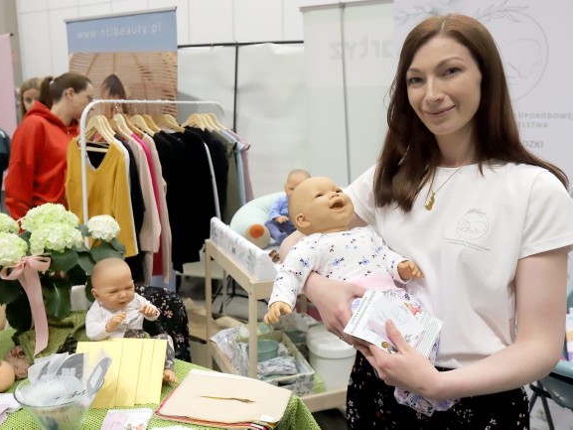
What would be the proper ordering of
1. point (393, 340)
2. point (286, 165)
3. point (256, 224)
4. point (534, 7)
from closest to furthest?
point (393, 340) < point (534, 7) < point (256, 224) < point (286, 165)

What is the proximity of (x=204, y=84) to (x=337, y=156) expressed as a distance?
1.58 meters

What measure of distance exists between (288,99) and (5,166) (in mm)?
2216

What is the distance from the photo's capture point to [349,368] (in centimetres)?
250

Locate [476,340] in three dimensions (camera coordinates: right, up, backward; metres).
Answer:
(0.37, -0.25, -1.06)

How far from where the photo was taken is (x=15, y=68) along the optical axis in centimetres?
584

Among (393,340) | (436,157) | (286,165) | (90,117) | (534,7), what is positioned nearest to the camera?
(393,340)

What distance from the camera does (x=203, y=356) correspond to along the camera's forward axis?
9.75 feet

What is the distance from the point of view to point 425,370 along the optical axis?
0.97 meters

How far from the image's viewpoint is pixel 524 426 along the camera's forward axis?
3.72 feet

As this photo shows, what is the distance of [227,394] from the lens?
133 cm

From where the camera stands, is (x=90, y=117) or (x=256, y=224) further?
(x=90, y=117)

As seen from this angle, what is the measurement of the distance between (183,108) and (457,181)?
3.61 metres

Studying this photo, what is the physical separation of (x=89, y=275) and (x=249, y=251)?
0.84 m

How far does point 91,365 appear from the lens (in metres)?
1.27

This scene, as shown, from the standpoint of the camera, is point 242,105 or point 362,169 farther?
point 242,105

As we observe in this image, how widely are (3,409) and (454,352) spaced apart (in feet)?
3.34

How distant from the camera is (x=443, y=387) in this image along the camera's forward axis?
96 centimetres

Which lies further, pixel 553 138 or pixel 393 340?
pixel 553 138

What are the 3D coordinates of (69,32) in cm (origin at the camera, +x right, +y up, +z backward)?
(-184, 154, -454)

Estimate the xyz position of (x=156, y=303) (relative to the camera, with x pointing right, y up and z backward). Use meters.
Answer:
(-0.56, -0.38, -2.31)

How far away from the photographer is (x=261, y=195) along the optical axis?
4303mm

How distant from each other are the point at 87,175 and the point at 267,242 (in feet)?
3.32
